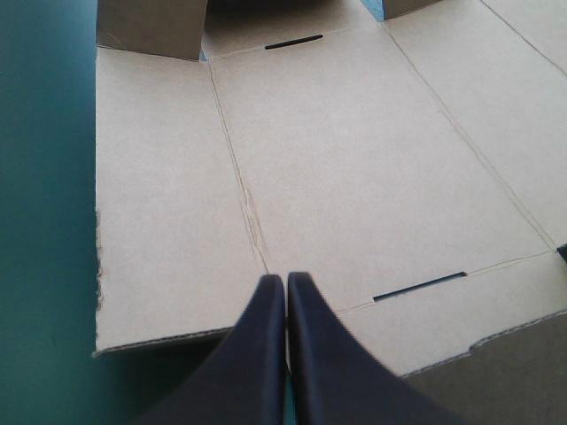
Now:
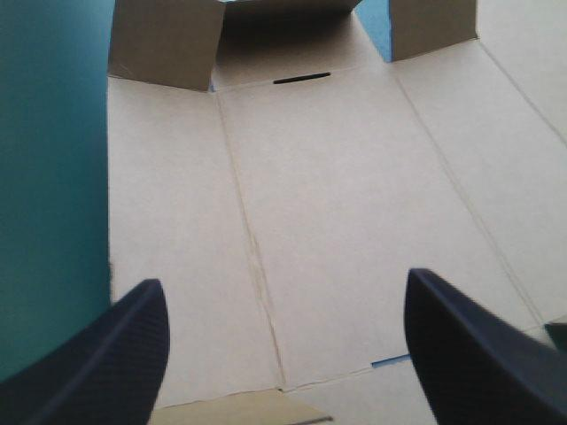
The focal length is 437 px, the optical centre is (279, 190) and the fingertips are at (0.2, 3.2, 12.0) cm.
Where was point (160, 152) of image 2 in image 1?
[149, 113]
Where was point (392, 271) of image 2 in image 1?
[392, 210]
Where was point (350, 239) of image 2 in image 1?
[347, 184]
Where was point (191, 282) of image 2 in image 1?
[182, 229]
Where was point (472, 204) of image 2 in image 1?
[473, 142]
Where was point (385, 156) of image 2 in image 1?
[382, 105]
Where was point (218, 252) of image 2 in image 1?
[210, 203]
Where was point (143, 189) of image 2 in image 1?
[132, 146]
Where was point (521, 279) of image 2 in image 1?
[528, 207]
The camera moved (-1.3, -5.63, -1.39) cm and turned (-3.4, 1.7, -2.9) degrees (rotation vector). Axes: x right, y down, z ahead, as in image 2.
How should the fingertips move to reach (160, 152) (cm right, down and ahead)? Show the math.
In image 1: (149, 113)
Lens distortion: small
With the camera's turn undone = (149, 113) rotated by (3.4, -1.7, 2.9) degrees = (138, 78)
Disparity in y = 78 - 152 = -74 px
Pixels from centre = 78 - 190 = -112 px
Depth = (focal length · move down - pixels from centre · move ahead) / disparity = (437 · (-5.63) - (-112) · (-1.39)) / (-74) = (-2460.31 - 155.68) / (-74) = -2615.99 / (-74) = 35.4 cm
Right of the camera = (x - centre x) · depth / focal length = (160 - 279) · 35.4 / 437 = -9.6 cm
Down from the camera = (y - centre y) · depth / focal length = (152 - 190) · 35.4 / 437 = -3.1 cm
Offset = (right, down, depth) - fingertips = (-9.6, -3.1, 35.4) - (0.2, 3.2, 12.0) = (-9.8, -6.3, 23.4) cm
Between the fingers? no
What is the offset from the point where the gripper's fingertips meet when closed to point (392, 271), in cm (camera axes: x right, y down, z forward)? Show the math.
In image 1: (392, 210)
Lens distortion: small
With the camera's turn undone = (392, 210) rotated by (3.4, -1.7, 2.9) degrees = (378, 189)
Disparity in y = 189 - 271 = -82 px
Pixels from centre = 189 - 190 = -1 px
Depth = (focal length · move down - pixels from centre · move ahead) / disparity = (437 · (-5.63) - (-1) · (-1.39)) / (-82) = (-2460.31 - 1.39) / (-82) = -2461.7 / (-82) = 30.0 cm
Right of the camera = (x - centre x) · depth / focal length = (392 - 279) · 30.0 / 437 = 7.8 cm
Down from the camera = (y - centre y) · depth / focal length = (271 - 190) · 30.0 / 437 = 5.6 cm
Offset = (right, down, depth) - fingertips = (7.8, 5.6, 30.0) - (0.2, 3.2, 12.0) = (7.6, 2.4, 18.0) cm
Between the fingers? no
